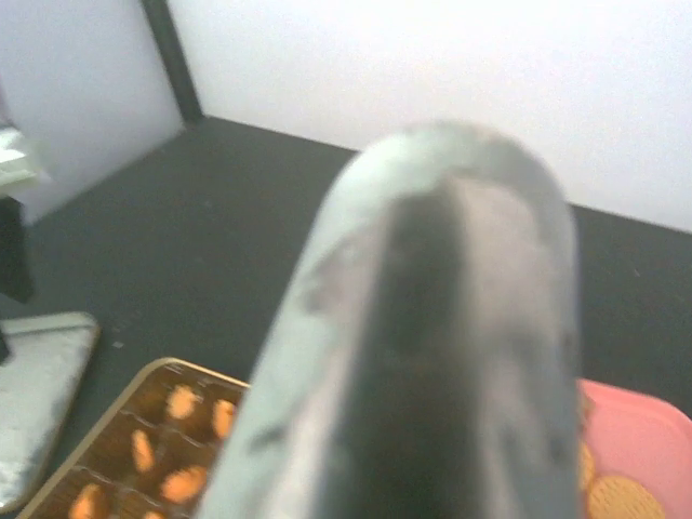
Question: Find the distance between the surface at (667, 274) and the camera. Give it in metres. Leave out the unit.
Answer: 0.452

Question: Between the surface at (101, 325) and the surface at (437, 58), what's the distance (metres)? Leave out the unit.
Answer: 0.478

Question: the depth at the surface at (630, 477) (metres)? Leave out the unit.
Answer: 0.314

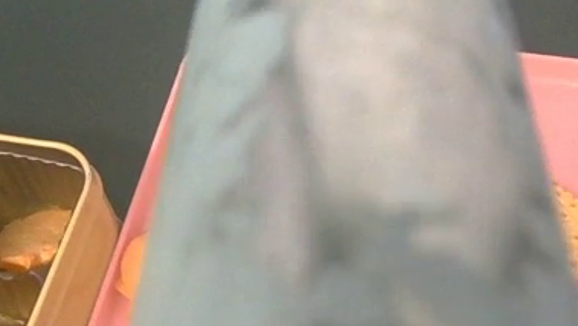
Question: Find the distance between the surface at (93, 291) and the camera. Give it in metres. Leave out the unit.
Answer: 0.250

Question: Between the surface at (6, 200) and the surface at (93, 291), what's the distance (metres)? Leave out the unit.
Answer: 0.051

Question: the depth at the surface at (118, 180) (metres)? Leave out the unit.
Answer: 0.302

